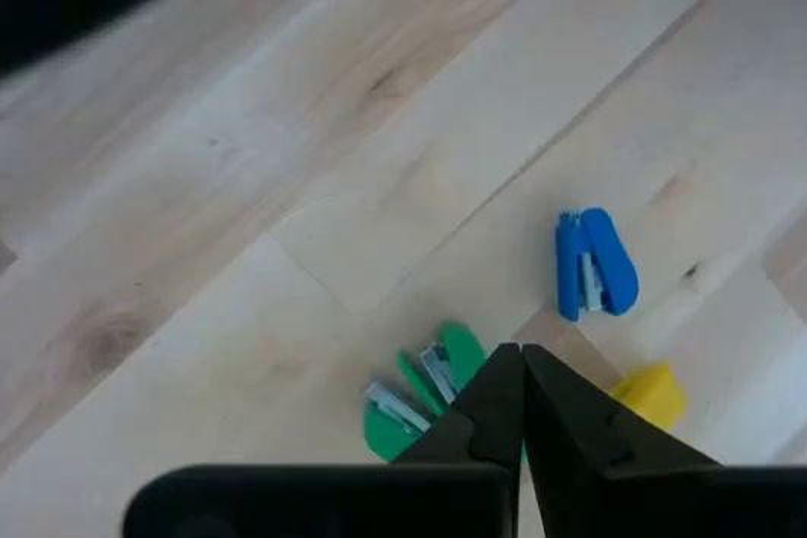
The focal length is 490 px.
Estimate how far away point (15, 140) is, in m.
0.147
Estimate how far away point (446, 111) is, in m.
0.171
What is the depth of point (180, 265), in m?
0.159
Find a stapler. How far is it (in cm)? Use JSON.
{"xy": [593, 265], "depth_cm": 17.3}
